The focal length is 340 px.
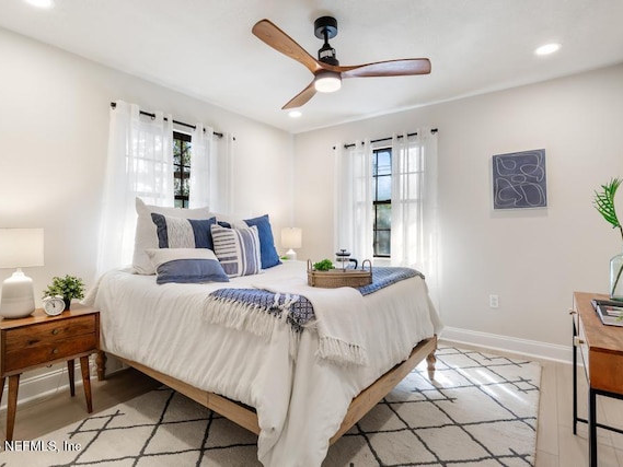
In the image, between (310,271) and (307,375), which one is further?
(310,271)

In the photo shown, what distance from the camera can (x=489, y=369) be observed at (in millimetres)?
2864

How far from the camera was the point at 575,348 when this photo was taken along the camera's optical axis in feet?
6.48

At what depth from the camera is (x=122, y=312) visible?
2.25 meters

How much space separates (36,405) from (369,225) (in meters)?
3.39

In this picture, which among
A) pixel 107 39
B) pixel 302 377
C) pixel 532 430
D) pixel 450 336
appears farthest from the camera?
pixel 450 336

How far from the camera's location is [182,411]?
2.17 metres

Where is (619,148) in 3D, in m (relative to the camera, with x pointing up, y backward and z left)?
(0.71, -2.80, -2.54)

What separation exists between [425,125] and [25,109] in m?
3.58

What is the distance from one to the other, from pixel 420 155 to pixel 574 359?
7.66 feet

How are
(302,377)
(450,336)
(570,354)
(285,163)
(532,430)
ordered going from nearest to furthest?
(302,377)
(532,430)
(570,354)
(450,336)
(285,163)

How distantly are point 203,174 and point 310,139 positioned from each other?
1.78 meters

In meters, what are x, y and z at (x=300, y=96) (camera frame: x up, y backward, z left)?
(1.09, -2.67, 0.09)

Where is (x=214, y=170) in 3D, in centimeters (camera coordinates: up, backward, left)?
(69, -361, 105)

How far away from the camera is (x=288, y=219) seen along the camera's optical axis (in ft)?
15.7

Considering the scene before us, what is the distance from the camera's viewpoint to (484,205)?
3.40 metres

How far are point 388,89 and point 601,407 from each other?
304cm

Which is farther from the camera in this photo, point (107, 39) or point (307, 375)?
point (107, 39)

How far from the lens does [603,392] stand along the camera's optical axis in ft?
3.67

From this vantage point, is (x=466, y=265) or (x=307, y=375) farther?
(x=466, y=265)

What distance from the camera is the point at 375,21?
2226 mm

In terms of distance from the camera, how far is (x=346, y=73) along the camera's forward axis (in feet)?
7.48

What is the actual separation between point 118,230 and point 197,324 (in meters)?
1.50
